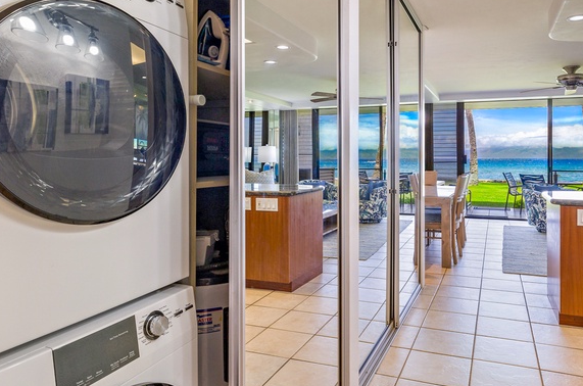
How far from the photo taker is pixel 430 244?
5701 mm

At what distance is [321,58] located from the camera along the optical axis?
1834 mm

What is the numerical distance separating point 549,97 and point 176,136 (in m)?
8.72

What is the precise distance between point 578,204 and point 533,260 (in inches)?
85.0

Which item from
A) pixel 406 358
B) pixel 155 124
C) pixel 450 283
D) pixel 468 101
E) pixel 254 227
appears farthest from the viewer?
pixel 468 101

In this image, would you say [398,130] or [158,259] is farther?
[398,130]

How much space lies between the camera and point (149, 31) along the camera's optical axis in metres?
1.04

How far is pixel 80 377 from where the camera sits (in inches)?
37.0

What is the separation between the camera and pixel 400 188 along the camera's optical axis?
3210mm

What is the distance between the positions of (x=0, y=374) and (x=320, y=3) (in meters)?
1.57

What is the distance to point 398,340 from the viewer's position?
2892 millimetres

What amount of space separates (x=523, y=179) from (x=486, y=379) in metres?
6.69

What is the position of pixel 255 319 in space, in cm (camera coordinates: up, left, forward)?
(-39, 10, 142)

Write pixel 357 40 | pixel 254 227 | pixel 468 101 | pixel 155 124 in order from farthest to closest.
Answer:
pixel 468 101, pixel 357 40, pixel 254 227, pixel 155 124

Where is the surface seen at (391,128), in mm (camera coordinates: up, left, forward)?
(457, -709, 2956)

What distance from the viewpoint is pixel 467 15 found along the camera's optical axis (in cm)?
345

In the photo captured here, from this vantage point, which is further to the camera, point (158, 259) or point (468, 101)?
point (468, 101)

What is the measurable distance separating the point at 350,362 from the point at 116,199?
1461 mm

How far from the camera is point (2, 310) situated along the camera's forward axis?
812mm

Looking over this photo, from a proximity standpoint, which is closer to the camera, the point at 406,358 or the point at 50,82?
the point at 50,82

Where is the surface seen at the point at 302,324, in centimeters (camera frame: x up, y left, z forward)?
(-50, -5, 172)

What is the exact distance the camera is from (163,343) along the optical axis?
1121 mm

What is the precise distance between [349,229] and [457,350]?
1.30 m
